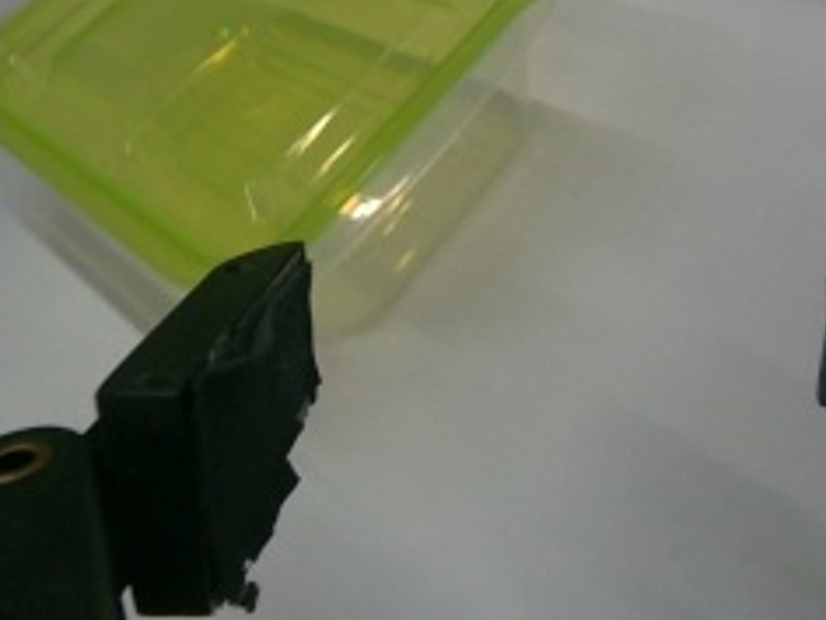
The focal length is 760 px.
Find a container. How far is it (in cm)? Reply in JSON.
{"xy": [250, 82], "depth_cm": 22.7}
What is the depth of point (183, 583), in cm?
6.9
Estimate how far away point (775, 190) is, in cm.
17.9
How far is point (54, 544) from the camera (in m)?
0.055
